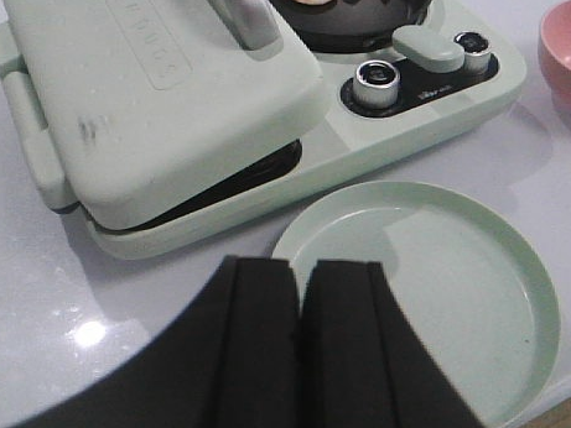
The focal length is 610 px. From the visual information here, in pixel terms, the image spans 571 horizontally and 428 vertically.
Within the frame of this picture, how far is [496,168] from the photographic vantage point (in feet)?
1.569

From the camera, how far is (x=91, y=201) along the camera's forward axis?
35.0 cm

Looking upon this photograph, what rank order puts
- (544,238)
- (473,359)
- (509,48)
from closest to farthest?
(473,359), (544,238), (509,48)

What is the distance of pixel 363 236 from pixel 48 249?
0.732 ft

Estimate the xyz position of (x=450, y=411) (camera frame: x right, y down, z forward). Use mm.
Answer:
(20, 24, 77)

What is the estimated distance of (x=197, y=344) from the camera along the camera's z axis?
86mm

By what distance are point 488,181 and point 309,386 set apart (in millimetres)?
418

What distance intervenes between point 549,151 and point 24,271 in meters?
0.408

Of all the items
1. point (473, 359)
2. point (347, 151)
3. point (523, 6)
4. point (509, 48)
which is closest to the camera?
point (473, 359)

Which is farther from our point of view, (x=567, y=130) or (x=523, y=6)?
(x=523, y=6)

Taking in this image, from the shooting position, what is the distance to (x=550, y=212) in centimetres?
45.2

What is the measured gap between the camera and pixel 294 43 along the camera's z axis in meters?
0.368

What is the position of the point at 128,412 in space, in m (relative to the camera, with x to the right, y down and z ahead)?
(-0.018, 0.022, 0.072)

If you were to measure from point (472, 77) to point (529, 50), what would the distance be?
0.515 ft

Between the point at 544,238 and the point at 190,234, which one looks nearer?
the point at 190,234

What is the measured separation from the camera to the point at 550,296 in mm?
389

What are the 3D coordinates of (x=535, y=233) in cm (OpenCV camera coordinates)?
(18.2, 1.4, 44.1)

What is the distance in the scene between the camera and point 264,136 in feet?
1.184

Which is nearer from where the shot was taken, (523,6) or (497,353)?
(497,353)

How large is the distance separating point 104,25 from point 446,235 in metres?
0.280

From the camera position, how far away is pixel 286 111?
0.356 m

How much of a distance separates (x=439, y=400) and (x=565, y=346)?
0.353 meters

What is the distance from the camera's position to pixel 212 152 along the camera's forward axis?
13.91 inches
